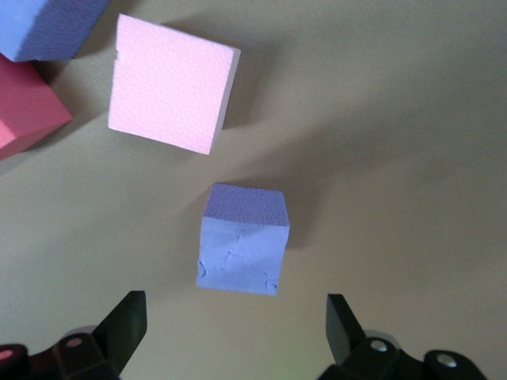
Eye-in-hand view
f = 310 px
Can you estimate how wide the purple cube at (242, 239) actually is? No need to be exact. Answer: 6 cm wide.
